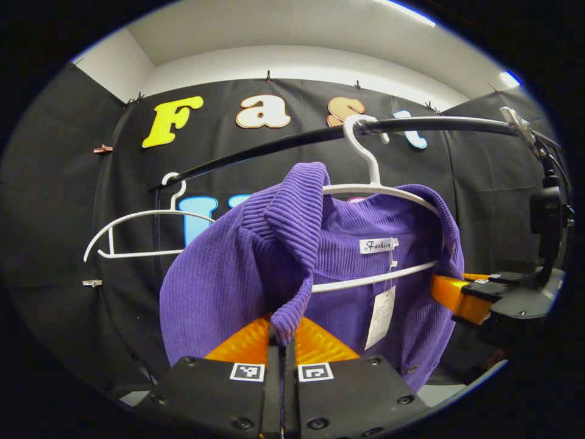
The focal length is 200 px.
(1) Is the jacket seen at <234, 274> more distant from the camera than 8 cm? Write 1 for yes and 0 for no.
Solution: 1
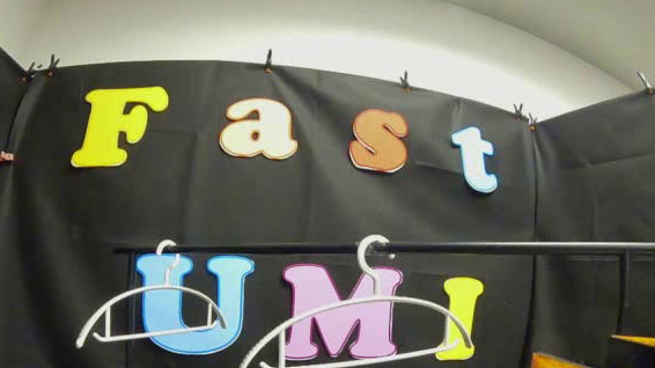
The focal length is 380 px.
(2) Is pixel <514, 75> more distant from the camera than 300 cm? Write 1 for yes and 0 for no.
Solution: 0
